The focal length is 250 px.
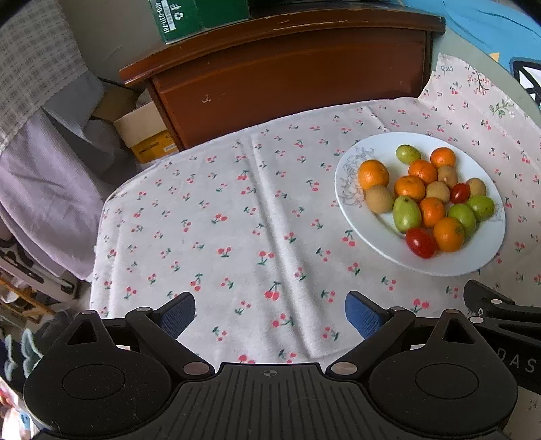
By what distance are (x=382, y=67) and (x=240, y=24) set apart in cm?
22.2

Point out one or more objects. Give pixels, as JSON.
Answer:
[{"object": "green box", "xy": [196, 17]}]

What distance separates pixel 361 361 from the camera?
6.2 cm

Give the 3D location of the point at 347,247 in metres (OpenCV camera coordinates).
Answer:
(0.070, 0.013, 0.223)

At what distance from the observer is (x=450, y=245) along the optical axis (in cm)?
17.4

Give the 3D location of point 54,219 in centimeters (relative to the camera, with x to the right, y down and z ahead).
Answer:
(-46.7, -3.0, 39.6)

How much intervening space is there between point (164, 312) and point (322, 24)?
13.50 inches

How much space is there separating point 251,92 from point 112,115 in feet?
1.105

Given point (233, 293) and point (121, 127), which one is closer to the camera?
point (233, 293)

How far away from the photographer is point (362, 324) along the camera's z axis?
0.113m

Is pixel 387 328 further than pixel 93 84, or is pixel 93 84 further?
pixel 93 84

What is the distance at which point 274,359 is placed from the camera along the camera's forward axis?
0.587ft

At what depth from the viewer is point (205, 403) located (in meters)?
0.047

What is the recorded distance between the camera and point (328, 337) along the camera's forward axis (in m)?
0.182

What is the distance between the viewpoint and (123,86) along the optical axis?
550mm

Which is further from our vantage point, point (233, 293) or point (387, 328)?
point (233, 293)

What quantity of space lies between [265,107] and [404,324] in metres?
0.345

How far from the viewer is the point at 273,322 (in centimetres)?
19.7
